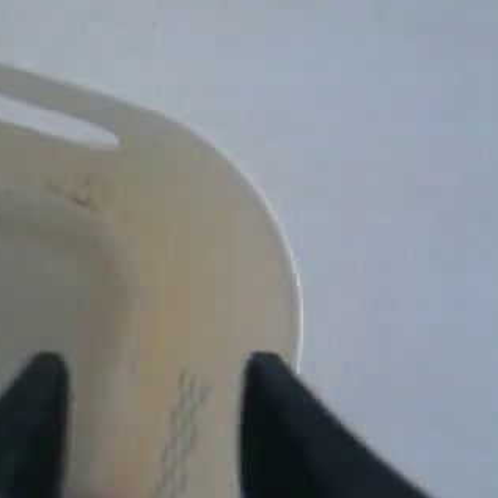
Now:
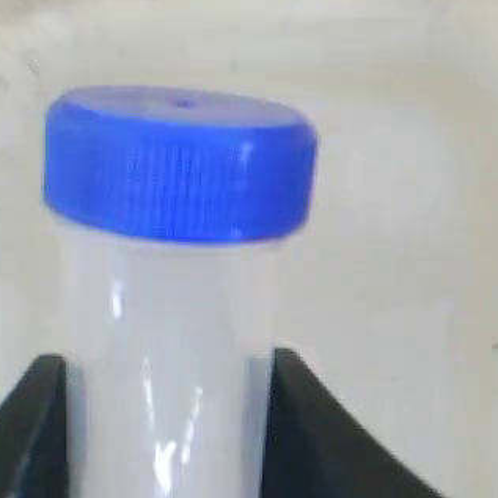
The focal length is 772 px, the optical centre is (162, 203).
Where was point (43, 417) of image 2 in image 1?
on the gripper
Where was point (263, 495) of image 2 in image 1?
on the gripper
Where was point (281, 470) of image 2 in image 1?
on the gripper
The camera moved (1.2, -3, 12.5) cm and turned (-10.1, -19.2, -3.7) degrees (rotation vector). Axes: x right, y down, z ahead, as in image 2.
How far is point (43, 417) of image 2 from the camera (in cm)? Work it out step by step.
Same point in image 1: it moves with the camera, so can't triangulate
Depth by eye ~ 9.4 cm
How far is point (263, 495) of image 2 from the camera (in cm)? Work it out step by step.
Same point in image 1: it moves with the camera, so can't triangulate
Depth by eye ~ 9.2 cm
